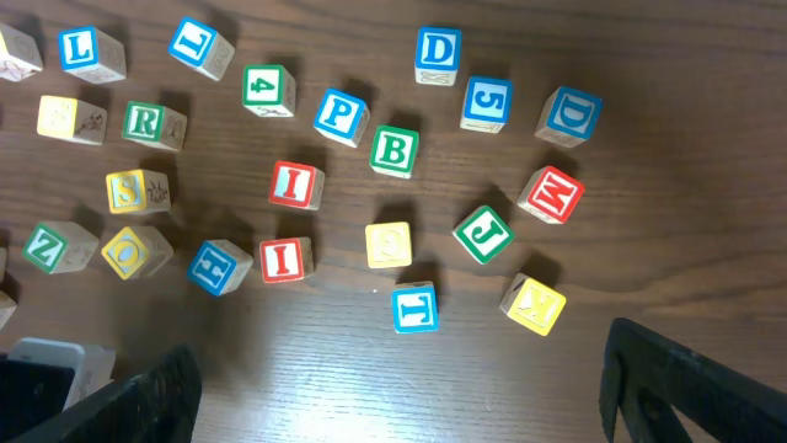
The breadth of the yellow-faced cube seen at (389, 251) is about 0.030 meters.
The real width of the green-edged cube seen at (395, 147) is roughly 0.030 meters.
From the viewpoint of this photo, the yellow-faced cube seen at (389, 251) is 0.279 meters away.
The green-edged cube seen at (395, 147) lies at roughly 0.279 meters from the camera.
